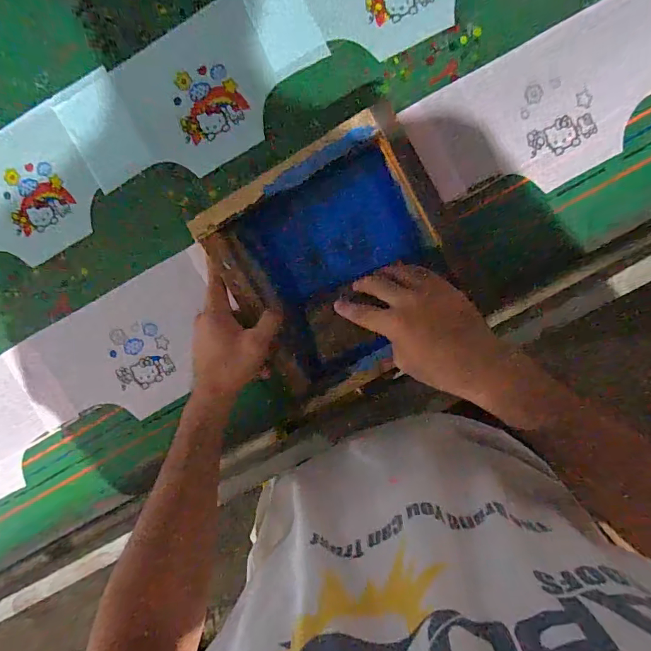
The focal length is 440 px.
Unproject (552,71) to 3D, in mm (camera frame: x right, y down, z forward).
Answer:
(242, -271, 472)

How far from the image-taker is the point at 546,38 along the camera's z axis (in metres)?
0.468

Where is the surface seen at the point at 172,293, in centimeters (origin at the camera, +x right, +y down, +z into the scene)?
(-18.4, -3.9, 53.0)

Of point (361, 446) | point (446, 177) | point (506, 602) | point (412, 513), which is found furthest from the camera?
point (446, 177)

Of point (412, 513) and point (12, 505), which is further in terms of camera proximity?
point (12, 505)

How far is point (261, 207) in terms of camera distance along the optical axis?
0.472 m

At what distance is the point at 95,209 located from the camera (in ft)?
1.718

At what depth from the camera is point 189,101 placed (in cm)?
50.0

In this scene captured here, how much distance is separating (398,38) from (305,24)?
102 millimetres

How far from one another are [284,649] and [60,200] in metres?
0.521

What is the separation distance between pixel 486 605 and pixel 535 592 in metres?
0.029

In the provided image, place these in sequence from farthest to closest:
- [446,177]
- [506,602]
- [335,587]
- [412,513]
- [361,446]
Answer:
1. [446,177]
2. [361,446]
3. [412,513]
4. [335,587]
5. [506,602]

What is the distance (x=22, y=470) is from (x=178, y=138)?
46.1 centimetres

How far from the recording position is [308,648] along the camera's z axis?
232mm

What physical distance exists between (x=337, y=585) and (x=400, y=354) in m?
0.204

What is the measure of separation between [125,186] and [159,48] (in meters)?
0.157

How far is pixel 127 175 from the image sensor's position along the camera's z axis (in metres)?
0.517

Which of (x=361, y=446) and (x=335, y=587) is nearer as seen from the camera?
(x=335, y=587)

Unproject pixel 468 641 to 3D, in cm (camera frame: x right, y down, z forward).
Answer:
(7.0, 15.5, 21.6)

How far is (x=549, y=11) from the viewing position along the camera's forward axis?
46.5cm

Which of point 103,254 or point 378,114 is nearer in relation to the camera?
point 378,114

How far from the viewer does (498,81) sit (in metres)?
0.479

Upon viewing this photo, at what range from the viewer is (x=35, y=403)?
555 millimetres
